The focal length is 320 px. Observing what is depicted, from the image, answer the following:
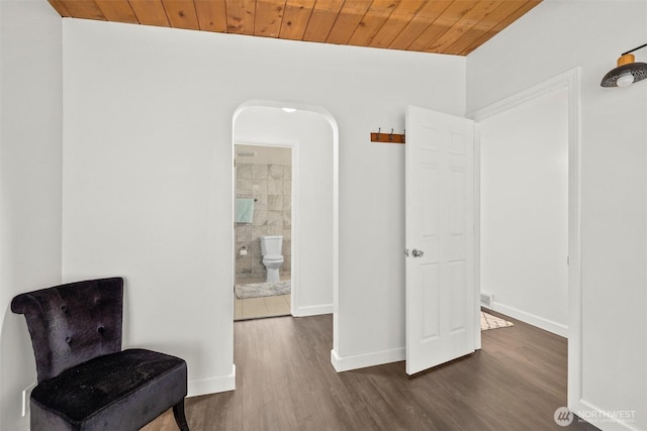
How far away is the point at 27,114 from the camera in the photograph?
1.67m

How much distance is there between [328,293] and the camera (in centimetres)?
382

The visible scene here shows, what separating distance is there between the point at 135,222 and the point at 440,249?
7.23ft

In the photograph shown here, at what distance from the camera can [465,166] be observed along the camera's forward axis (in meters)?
2.62

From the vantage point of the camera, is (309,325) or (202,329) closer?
(202,329)

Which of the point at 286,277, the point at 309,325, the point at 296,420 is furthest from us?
the point at 286,277

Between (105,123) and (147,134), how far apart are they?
250 mm

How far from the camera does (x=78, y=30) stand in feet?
6.64

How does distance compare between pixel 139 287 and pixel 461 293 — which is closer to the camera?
pixel 139 287

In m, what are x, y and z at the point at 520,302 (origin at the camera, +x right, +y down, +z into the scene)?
(2.18, 0.97, 3.51)

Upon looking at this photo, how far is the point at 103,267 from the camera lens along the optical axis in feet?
6.73

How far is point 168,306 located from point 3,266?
2.86ft

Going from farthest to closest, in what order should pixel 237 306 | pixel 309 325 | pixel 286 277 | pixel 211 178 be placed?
pixel 286 277 > pixel 237 306 > pixel 309 325 > pixel 211 178

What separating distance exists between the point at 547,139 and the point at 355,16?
8.18 feet

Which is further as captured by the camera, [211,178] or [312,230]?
[312,230]

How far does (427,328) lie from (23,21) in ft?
10.2

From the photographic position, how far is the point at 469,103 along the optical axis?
273 centimetres

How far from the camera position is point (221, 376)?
2193 millimetres

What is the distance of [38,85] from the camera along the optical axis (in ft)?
5.76

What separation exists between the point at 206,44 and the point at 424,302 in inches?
95.9

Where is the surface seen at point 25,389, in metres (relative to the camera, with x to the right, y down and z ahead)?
(-1.58, 0.93, 1.68)

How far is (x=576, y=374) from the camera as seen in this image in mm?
1847

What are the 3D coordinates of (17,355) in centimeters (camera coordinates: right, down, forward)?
(-157, 72, 162)
